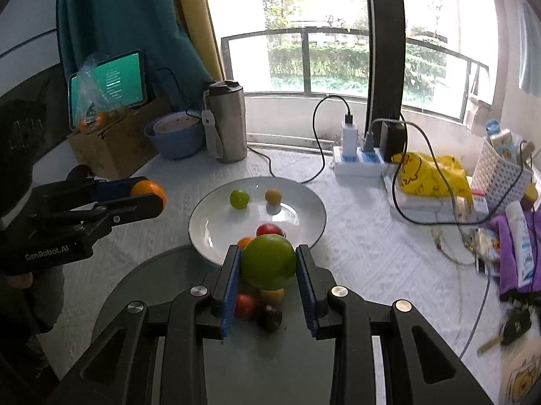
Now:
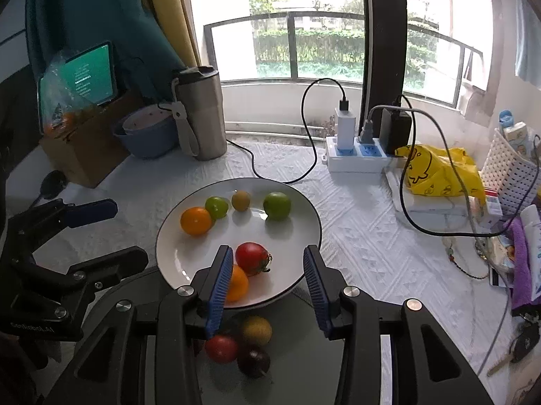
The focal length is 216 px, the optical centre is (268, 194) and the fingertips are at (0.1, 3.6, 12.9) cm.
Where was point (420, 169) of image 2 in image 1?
[411, 172]
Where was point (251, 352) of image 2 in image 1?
[266, 306]
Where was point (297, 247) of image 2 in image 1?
[305, 231]
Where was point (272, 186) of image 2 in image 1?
[287, 184]
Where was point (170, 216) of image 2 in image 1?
[198, 206]
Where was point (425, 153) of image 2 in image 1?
[415, 159]
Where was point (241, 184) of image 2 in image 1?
[260, 181]
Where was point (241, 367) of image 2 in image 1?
[258, 321]
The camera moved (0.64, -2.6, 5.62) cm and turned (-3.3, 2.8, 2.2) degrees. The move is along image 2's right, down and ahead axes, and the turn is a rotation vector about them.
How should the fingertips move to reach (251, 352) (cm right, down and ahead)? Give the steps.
In image 1: (266, 306)
Lens distortion: too large to triangulate
Depth by eye ≈ 13.1 cm
Right of the camera ≈ -1.3 cm
Down from the camera ≈ 12.1 cm
Offset = (right, down, depth) − fingertips = (-1.3, 12.1, 13.1) − (0.1, 3.6, 12.9) = (-1.4, 8.5, 0.2) cm
Is that point where the fingertips would close? no
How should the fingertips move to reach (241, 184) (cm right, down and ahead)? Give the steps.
In image 1: (260, 181)
Lens distortion: small
Corrected for the turn = (260, 181) rotated by (3.3, -2.8, -2.2) degrees = (249, 169)
Parallax in y = 169 − 184 = -15 px
Pixels from centre = 169 − 194 = -25 px
Depth = (focal length × move down − pixels from centre × move ahead) / parallax = (216 × (-2.6) − (-25) × 5.62) / (-15) = (-561.6 − (-140.5)) / (-15) = -421.1 / (-15) = 28.1 cm
Right of the camera = (x − centre x) × depth / focal length = (241 − 268) × 28.1 / 216 = -3.5 cm
Down from the camera = (y − centre y) × depth / focal length = (184 − 194) × 28.1 / 216 = -1.3 cm
Offset = (right, down, depth) − fingertips = (-3.5, -1.3, 28.1) − (0.1, 3.6, 12.9) = (-3.6, -4.9, 15.2) cm
Is that point where the fingertips would close? no
